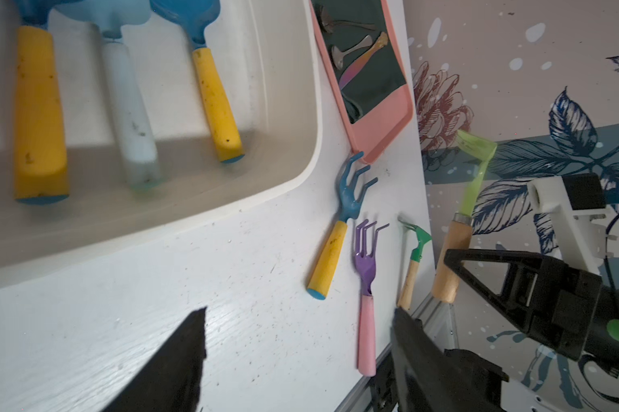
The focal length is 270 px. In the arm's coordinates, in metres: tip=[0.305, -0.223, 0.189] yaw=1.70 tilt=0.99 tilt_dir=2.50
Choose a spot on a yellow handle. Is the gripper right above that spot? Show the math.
Yellow handle: pixel (220, 120)
Where the gripper would land: (137, 263)
Error right in the image ~ 0.053 m
Error up in the image ~ 0.117 m
Image right, in the arm's axes = (cos(yaw), sin(yaw)) = (cos(1.70), sin(1.70)) = (-0.129, 0.992)
Image up, in the arm's axes = (-sin(yaw), cos(yaw)) = (-0.992, -0.129)
Move = error right * image right + error up * image up = 0.053 * (-0.129, 0.992) + 0.117 * (-0.992, -0.129) = (-0.123, 0.037) m
New position = tip + move = (0.305, -0.223) + (-0.123, 0.037) = (0.182, -0.186) m
Length of the move = sqrt((-0.123)**2 + 0.037**2) = 0.128 m
Lined up (within 0.02 m)? 0.128 >= 0.02, so no
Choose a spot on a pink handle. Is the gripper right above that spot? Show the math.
Pink handle: pixel (366, 344)
Where the gripper would land: (137, 263)
Error right in the image ~ 0.314 m
Error up in the image ~ -0.143 m
Image right, in the arm's axes = (cos(yaw), sin(yaw)) = (cos(1.70), sin(1.70)) = (-0.129, 0.992)
Image up, in the arm's axes = (-sin(yaw), cos(yaw)) = (-0.992, -0.129)
Move = error right * image right + error up * image up = 0.314 * (-0.129, 0.992) + (-0.143) * (-0.992, -0.129) = (0.101, 0.330) m
New position = tip + move = (0.305, -0.223) + (0.101, 0.330) = (0.406, 0.107) m
Length of the move = sqrt(0.101**2 + 0.330**2) = 0.345 m
Lined up (within 0.02 m)? 0.345 >= 0.02, so no
